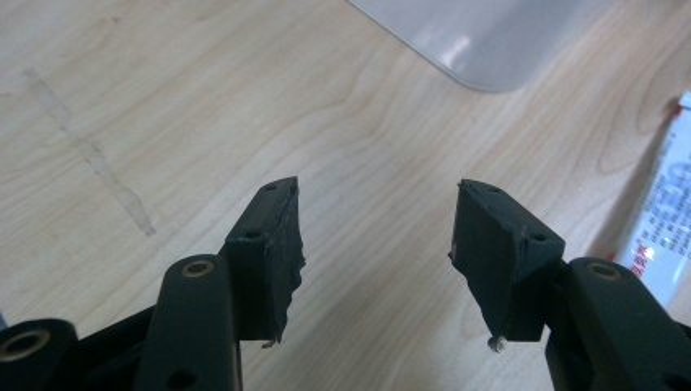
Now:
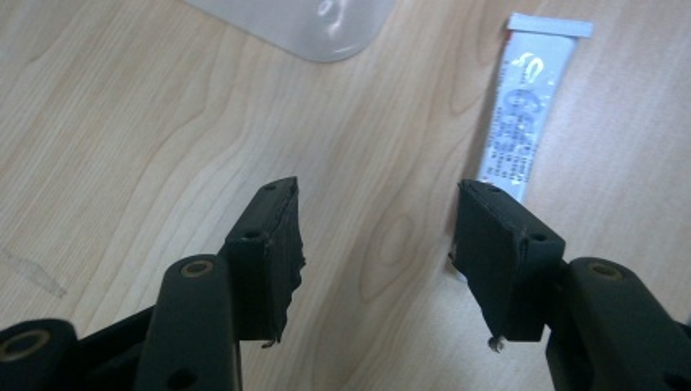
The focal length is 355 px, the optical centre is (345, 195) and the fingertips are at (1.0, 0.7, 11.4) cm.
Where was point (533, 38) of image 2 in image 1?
out of view
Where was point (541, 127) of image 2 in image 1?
out of view
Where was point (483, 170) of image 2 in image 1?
[637, 232]
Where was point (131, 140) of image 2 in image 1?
[266, 109]
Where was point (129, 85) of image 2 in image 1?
[280, 61]
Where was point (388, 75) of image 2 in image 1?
[539, 118]
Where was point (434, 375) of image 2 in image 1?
out of view
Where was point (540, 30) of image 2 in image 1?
out of view
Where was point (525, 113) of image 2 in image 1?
out of view
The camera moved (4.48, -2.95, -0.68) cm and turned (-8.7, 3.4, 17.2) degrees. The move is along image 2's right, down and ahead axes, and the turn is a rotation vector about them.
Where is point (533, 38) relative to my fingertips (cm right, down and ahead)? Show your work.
Match in image 1: out of view, so can't triangulate
Depth ~ 16.1 cm
Right of the camera = (x - centre x) * depth / focal length = (533 - 345) * 16.1 / 355 = 8.5 cm
Down from the camera = (y - centre y) * depth / focal length = (38 - 195) * 16.1 / 355 = -7.1 cm
Offset = (right, down, depth) - fingertips = (8.5, -7.1, 16.1) - (1.0, 0.7, 11.4) = (7.5, -7.8, 4.7) cm
Between the fingers? no
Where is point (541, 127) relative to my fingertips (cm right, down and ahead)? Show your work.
Match in image 1: out of view, so can't triangulate
Depth ~ 14.9 cm
Right of the camera = (x - centre x) * depth / focal length = (541 - 345) * 14.9 / 355 = 8.2 cm
Down from the camera = (y - centre y) * depth / focal length = (127 - 195) * 14.9 / 355 = -2.9 cm
Offset = (right, down, depth) - fingertips = (8.2, -2.9, 14.9) - (1.0, 0.7, 11.4) = (7.2, -3.6, 3.5) cm
Between the fingers? no
